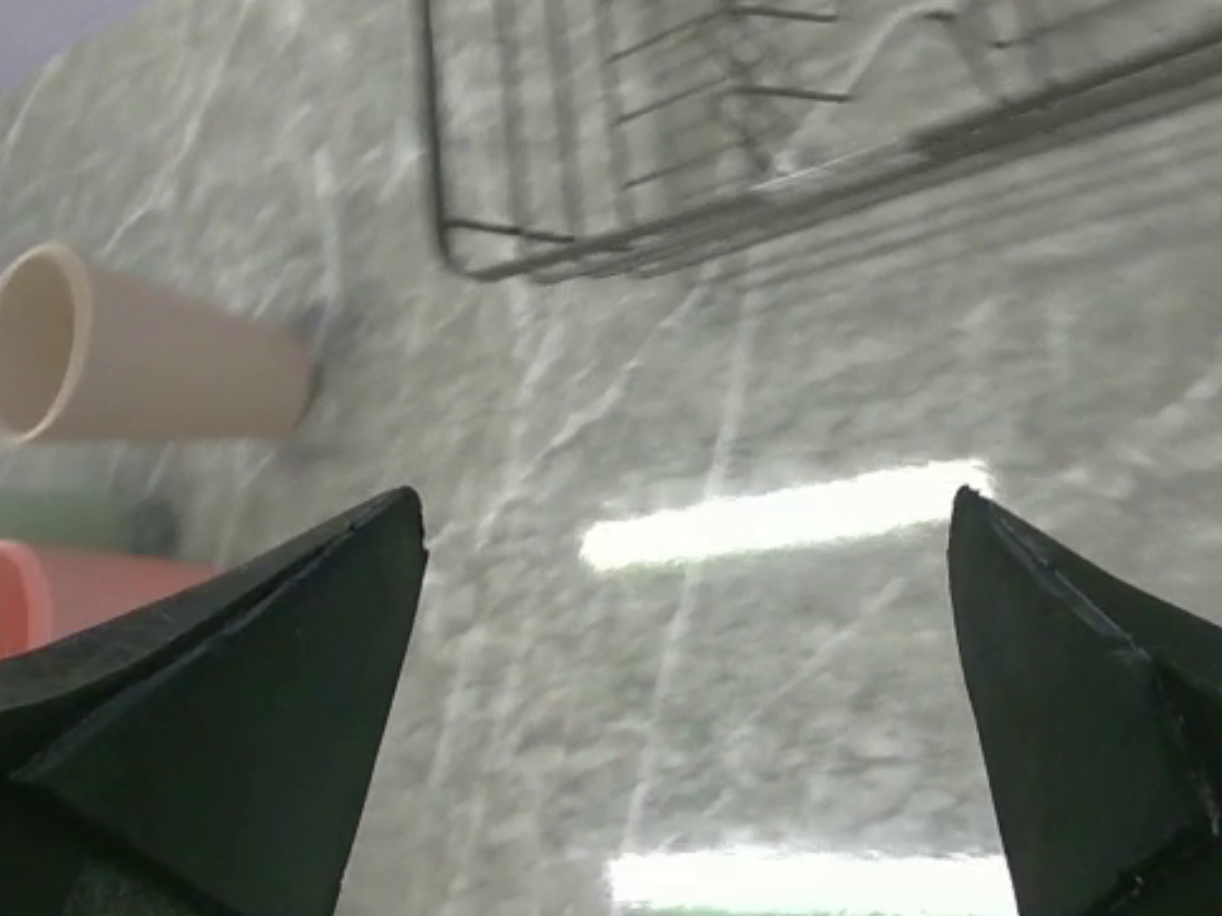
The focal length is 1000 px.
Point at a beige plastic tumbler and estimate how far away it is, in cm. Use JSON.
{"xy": [92, 352], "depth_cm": 41.1}
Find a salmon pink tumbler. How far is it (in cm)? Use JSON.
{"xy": [1, 613], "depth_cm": 44.5}
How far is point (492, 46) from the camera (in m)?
0.497
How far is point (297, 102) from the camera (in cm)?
56.8
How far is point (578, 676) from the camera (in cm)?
41.9
